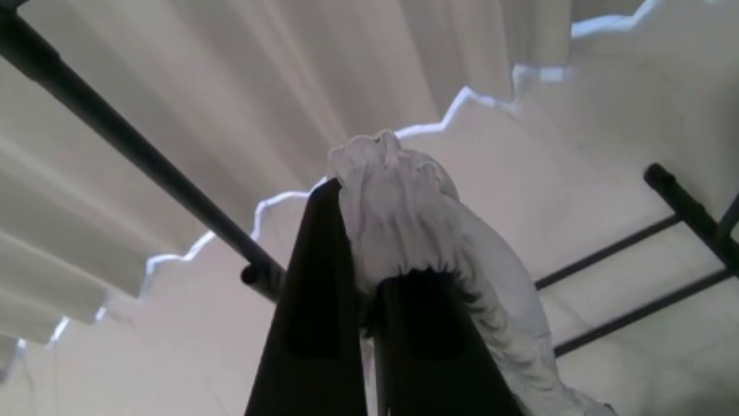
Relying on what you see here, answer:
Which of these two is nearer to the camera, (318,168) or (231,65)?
(231,65)

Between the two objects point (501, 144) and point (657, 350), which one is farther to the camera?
point (501, 144)

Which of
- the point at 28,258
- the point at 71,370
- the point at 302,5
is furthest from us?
the point at 71,370

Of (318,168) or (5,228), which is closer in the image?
(5,228)

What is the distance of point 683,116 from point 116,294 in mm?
1611

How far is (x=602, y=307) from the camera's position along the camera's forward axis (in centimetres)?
117.1

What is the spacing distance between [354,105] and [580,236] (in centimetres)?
61.5

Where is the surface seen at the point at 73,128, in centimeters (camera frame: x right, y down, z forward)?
(-61.1, -16.5, 101.0)

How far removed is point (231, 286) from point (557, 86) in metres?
1.044

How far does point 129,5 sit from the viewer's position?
88.9 centimetres

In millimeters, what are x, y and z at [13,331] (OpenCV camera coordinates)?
(-1062, 372, 1436)

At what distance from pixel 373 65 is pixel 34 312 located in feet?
3.951

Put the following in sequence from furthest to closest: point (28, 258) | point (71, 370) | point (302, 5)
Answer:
point (71, 370)
point (28, 258)
point (302, 5)

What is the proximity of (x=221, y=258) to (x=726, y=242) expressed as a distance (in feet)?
3.956

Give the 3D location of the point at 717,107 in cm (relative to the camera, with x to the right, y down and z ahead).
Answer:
(80.7, -23.6, 131.0)

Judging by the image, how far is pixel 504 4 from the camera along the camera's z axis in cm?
121.0

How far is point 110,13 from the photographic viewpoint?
2.914 ft

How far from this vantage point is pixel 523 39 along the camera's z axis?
1366mm

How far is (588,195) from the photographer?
1.294m

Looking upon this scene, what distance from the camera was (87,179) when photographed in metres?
1.162

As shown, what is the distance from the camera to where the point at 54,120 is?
98.5cm

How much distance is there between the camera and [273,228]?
4.908ft

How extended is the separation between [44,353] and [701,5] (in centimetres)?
211.0
